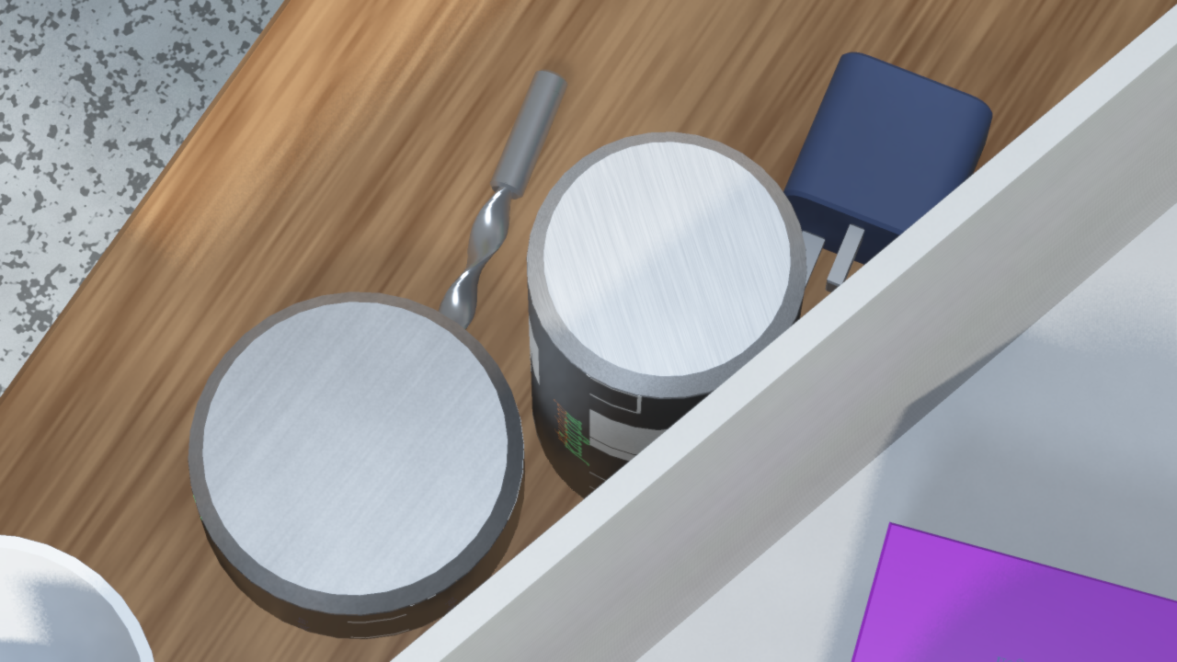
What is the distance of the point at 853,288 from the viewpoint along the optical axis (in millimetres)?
966

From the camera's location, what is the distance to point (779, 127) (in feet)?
3.799

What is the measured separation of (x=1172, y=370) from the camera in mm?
1135

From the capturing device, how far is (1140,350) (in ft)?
3.728

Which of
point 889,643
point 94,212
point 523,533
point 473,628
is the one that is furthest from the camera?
point 94,212

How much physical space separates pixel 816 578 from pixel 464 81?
166mm

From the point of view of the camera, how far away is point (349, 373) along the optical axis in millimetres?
1101

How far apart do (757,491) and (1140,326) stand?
144mm

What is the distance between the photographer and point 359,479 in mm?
1092

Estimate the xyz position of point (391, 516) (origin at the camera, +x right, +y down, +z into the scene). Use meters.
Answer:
(-0.050, 0.047, 1.089)

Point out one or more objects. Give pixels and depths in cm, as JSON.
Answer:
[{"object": "can", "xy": [358, 464], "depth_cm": 109.3}]

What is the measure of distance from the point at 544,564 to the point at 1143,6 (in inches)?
12.05

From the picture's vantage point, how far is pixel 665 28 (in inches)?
45.92

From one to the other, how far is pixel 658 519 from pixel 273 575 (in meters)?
0.137

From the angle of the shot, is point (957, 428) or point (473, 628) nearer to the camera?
point (473, 628)

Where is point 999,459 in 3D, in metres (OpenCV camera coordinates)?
(0.107, 0.033, 1.127)

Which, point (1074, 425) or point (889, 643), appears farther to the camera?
point (1074, 425)

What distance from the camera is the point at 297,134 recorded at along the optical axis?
1157mm
